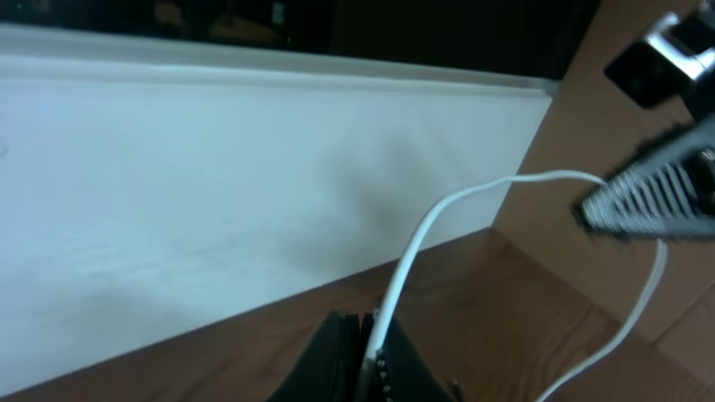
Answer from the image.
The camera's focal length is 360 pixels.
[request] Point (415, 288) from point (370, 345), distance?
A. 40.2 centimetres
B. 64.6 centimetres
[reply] B.
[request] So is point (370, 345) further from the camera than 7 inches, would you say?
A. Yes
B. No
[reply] B.
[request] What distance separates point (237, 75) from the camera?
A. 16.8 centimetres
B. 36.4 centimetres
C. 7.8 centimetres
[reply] B.
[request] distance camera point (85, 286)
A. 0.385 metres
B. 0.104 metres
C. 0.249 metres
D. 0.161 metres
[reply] A.
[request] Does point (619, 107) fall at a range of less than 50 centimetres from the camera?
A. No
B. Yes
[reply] A.
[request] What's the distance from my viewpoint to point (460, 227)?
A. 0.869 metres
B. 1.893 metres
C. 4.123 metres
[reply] A.
